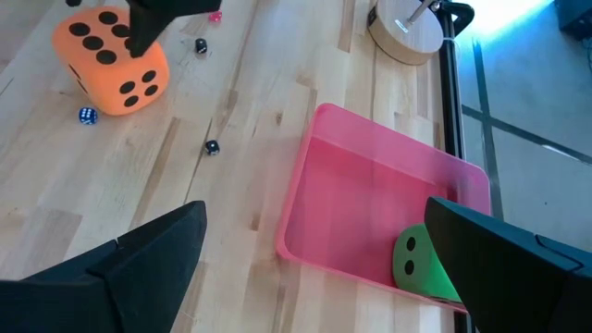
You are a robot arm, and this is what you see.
distance from the surface at (463,170) to the surface at (413,227) is roughly 11.8 centimeters
The surface at (19,55) has a depth from the camera of 33.6 centimeters.
The real-world distance between the surface at (183,292) and the surface at (258,178) is approximately 28.3 centimeters.
The depth of the surface at (413,227) is 36.8 centimeters.
The distance from the surface at (19,55) to the surface at (373,196) is 45.2 centimeters.
